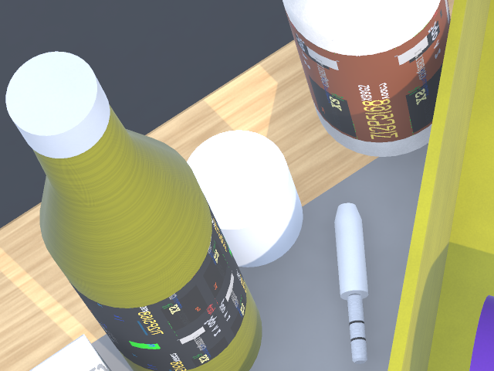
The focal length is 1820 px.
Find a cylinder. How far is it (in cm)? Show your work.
Location: (249, 195)
Endpoints: (222, 133), (282, 254)
Apparent size = √((282 - 222)² + (254 - 133)²) = 135 px
Real size ≈ 6.0 cm
Distance from the camera = focal length × real size / apparent size = 1820 × 6.0 / 135 = 80.9 cm
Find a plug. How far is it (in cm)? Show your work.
Location: (352, 274)
Endpoints: (346, 203), (359, 363)
Apparent size = √((359 - 346)² + (363 - 203)²) = 161 px
Real size ≈ 7.2 cm
Distance from the camera = focal length × real size / apparent size = 1820 × 7.2 / 161 = 81.4 cm
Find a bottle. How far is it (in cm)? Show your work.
Location: (131, 227)
Endpoints: (52, 257), (199, 185)
Apparent size = √((199 - 52)² + (257 - 185)²) = 164 px
Real size ≈ 5.9 cm
Distance from the camera = focal length × real size / apparent size = 1820 × 5.9 / 164 = 65.5 cm
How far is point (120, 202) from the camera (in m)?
0.62
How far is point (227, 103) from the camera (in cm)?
83.1
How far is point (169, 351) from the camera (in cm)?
71.6
